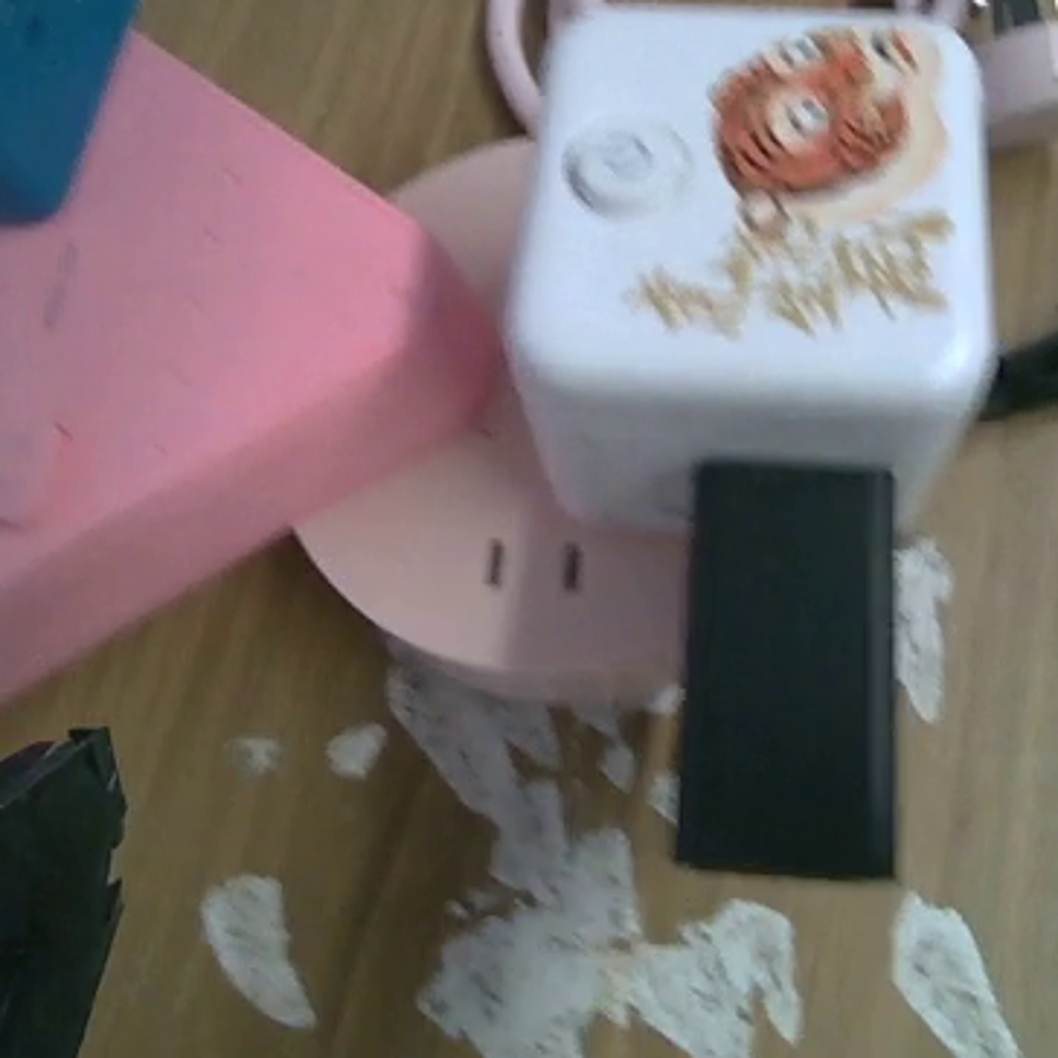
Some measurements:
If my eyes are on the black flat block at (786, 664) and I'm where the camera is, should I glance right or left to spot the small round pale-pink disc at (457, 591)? left
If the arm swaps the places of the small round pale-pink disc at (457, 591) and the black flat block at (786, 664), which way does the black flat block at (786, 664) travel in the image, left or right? left
